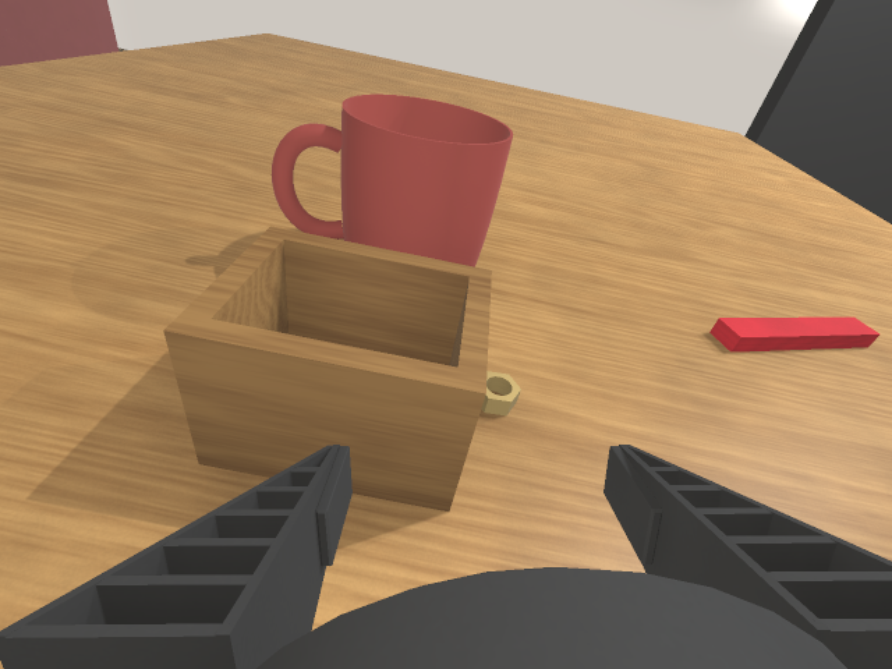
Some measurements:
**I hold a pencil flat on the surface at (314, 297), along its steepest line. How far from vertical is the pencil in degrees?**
0

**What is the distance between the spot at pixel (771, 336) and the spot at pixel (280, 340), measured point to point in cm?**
26

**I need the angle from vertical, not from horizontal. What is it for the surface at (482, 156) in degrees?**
0

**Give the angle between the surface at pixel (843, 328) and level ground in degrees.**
2

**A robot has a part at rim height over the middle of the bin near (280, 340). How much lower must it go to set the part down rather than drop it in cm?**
5

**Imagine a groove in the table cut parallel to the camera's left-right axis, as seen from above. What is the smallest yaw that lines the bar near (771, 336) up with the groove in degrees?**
14

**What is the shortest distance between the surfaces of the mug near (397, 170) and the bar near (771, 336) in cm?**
14

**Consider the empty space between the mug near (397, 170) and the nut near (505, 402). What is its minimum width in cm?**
6

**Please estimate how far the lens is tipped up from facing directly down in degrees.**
53

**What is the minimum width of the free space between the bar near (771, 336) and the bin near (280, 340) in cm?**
16

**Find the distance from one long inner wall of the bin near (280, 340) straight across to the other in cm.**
5

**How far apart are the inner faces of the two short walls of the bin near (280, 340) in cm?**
7

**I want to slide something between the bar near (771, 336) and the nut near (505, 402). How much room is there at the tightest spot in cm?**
14

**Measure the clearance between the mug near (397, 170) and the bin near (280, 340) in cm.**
5

